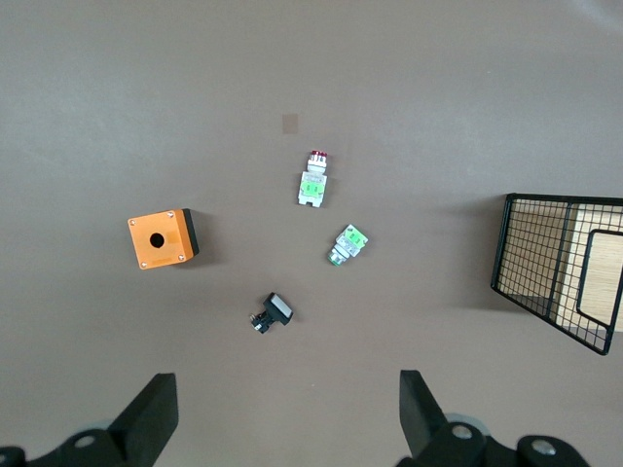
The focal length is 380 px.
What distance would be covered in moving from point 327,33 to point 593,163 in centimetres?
45.8

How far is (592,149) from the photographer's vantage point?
58.0cm

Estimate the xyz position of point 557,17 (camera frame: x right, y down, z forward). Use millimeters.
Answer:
(359, -326, 553)

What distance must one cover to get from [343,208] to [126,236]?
35.6 centimetres

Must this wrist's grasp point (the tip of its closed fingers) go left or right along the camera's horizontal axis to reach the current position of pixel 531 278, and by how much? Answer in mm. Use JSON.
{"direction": "right", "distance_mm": 308}

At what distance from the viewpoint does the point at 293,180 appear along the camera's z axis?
0.59 meters

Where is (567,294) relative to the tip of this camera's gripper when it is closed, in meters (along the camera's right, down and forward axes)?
(0.306, 0.004, 0.273)

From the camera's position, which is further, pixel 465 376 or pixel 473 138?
pixel 465 376

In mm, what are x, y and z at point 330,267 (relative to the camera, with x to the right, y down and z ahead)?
(26, 48, 614)

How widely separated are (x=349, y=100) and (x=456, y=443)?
544 millimetres

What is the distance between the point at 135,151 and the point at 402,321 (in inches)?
20.10

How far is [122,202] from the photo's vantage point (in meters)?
0.60

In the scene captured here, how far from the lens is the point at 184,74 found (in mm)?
573

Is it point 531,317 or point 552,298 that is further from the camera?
point 531,317

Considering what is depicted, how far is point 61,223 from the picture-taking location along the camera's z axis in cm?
61.1

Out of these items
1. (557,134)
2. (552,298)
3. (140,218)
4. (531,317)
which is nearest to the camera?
(552,298)

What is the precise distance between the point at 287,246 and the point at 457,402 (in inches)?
15.63

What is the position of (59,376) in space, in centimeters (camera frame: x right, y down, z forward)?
(-44.4, 24.1, 65.1)

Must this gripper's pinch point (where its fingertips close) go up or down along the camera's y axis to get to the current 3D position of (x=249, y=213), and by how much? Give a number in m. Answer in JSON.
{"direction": "up", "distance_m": 0.101}

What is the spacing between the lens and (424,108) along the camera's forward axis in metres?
0.57

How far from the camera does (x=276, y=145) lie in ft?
1.93

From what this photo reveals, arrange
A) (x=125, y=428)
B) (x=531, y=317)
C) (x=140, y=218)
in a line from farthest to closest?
1. (x=531, y=317)
2. (x=140, y=218)
3. (x=125, y=428)

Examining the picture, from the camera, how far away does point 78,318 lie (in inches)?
25.01

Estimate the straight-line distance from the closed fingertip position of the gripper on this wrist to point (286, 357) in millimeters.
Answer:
497

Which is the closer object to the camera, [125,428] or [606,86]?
[125,428]

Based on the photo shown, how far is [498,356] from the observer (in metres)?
0.63

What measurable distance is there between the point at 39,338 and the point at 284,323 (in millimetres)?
429
